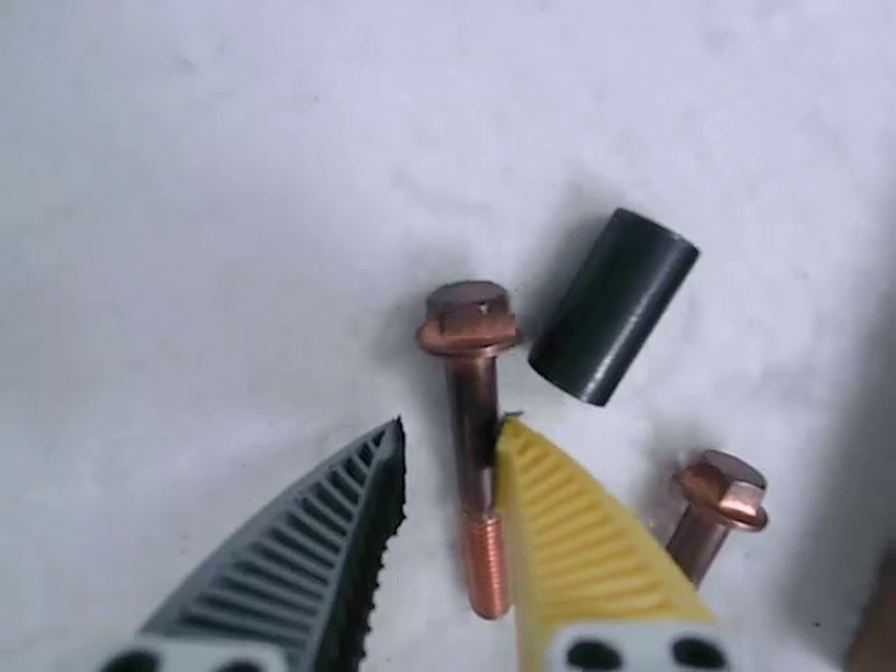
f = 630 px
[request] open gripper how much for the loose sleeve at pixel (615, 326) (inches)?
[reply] 0.8 inches or so.
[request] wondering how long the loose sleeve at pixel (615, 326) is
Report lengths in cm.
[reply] 3.9 centimeters end to end.
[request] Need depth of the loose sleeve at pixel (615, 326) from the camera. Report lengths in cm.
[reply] Depth: 13.2 centimeters.
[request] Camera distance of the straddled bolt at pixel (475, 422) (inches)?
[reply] I'd say 5.4 inches.
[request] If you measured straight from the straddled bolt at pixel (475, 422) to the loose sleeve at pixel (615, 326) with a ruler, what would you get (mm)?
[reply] Straight line: 36 millimeters.
